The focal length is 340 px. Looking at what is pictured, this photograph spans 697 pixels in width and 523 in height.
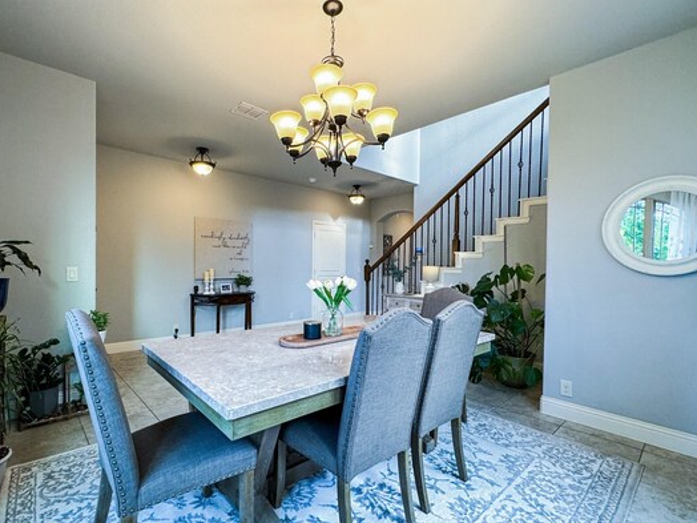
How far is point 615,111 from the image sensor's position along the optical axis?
2.62m

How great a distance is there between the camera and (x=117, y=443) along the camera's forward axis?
104cm

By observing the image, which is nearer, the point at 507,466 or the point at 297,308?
the point at 507,466

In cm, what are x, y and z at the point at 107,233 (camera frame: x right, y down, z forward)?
(-314, -36, 417)

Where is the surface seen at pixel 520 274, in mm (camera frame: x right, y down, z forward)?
(1602, 133, 3380)

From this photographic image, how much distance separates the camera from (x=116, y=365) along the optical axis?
3.68 m

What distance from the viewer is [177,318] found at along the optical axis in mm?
4793

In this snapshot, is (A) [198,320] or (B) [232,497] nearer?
(B) [232,497]

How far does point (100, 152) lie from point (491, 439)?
516cm

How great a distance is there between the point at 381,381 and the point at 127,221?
14.4 ft

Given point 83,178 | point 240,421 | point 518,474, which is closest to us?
point 240,421

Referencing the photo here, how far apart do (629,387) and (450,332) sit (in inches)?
70.6

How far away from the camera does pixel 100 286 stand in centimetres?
410

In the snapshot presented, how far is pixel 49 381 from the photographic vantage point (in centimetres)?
235

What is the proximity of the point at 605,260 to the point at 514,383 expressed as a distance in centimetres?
136

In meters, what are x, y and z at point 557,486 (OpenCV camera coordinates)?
(1.13, 1.23, 1.95)

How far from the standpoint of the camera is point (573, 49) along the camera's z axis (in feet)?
8.16

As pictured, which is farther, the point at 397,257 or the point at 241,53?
the point at 397,257

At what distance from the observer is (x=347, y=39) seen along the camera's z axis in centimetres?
225

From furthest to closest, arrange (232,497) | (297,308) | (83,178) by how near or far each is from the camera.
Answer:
(297,308) → (83,178) → (232,497)

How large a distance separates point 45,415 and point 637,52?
4932mm

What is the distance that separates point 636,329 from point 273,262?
4.79 m

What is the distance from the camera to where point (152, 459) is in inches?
47.1
